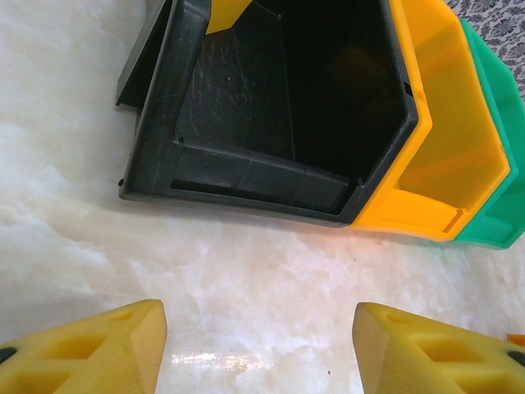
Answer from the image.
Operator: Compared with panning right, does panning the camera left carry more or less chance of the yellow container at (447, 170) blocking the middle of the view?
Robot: Less
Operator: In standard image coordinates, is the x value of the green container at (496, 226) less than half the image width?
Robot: No
